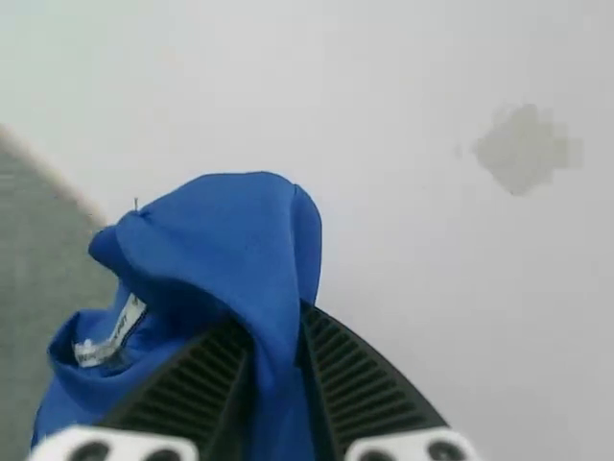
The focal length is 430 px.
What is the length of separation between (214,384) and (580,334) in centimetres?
36.5

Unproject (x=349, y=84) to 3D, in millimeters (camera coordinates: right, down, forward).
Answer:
(31, -139, 413)

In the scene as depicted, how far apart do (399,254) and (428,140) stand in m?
0.110

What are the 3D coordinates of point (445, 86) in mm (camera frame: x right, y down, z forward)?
(113, -127, 383)

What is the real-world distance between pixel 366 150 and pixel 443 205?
9.2 cm

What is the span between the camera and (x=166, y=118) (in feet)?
1.574

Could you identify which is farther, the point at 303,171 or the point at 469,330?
the point at 303,171

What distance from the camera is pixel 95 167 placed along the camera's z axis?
1.733ft

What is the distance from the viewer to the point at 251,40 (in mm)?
440

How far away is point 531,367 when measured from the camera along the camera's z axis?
0.376 metres

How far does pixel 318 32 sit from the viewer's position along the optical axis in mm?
419

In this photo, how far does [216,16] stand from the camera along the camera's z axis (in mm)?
455

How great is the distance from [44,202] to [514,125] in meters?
0.499

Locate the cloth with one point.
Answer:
(239, 259)

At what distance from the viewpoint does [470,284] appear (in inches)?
15.74

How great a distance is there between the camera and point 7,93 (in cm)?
53.6

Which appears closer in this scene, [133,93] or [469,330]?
[469,330]
